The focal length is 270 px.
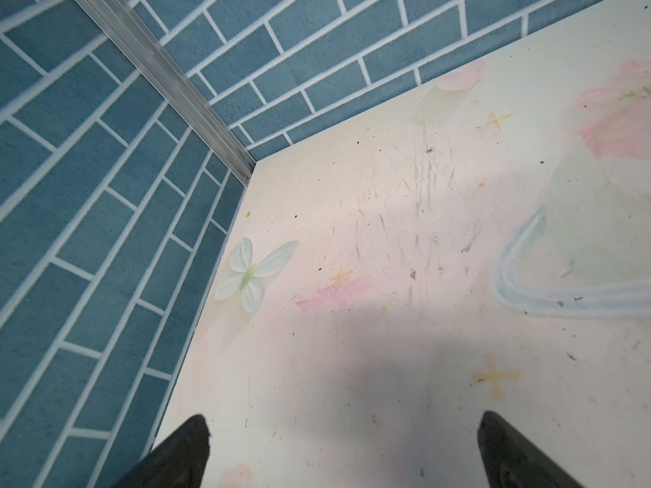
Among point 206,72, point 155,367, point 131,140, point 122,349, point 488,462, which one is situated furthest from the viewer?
point 206,72

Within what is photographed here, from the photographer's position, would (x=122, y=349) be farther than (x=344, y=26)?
No

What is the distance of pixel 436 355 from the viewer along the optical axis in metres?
0.168

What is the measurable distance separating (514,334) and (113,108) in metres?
0.483

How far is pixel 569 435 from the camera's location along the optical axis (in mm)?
118

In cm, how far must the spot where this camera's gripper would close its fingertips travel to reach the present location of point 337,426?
10.3

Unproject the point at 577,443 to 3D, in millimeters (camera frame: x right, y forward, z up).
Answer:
(118, 115, -87)

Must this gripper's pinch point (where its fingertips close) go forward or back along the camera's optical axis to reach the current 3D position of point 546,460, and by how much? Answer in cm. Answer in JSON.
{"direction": "back", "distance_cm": 2.7}

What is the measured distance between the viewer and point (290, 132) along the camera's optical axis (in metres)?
0.468

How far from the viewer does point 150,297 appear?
353 mm

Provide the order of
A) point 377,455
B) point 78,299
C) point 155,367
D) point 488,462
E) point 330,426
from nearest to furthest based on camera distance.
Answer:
point 488,462
point 377,455
point 330,426
point 78,299
point 155,367

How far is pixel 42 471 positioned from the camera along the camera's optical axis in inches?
9.39

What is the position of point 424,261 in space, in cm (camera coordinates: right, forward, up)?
(7.8, 21.1, -1.4)

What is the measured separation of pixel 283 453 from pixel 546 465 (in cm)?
17.3

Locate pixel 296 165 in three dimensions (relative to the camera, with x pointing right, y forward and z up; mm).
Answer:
(-41, 403, 102)

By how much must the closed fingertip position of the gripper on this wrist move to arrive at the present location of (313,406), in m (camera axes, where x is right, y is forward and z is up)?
(-0.012, 0.102, -0.053)

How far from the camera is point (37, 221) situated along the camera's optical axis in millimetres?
284

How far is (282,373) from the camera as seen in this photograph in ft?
0.729

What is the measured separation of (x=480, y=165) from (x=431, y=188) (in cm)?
4.3

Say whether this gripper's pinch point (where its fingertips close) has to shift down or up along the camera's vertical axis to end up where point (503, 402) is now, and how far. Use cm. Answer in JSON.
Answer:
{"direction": "down", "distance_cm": 2.2}

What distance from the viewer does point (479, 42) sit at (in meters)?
0.340

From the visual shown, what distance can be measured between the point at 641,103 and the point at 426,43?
23.0 cm

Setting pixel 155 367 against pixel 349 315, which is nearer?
pixel 349 315

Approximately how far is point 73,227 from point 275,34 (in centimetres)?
31.2

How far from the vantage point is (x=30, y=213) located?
0.281m

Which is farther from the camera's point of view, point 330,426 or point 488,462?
point 330,426

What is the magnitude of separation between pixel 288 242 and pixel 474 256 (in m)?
0.195
